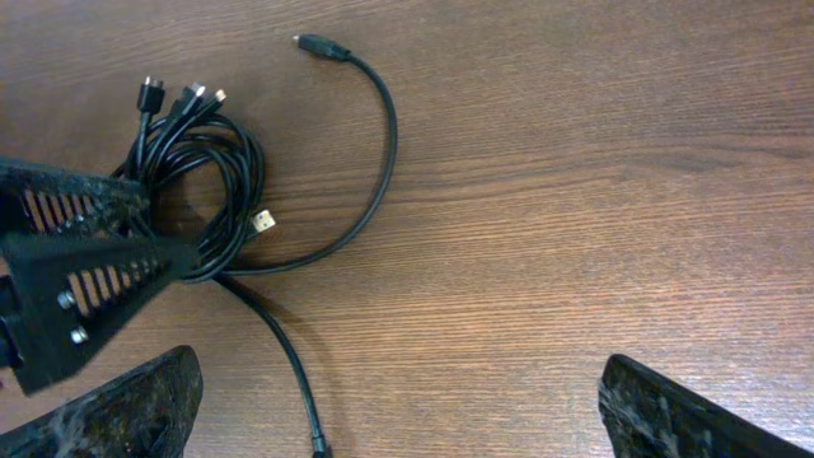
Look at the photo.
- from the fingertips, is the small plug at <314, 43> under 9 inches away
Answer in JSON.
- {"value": false}
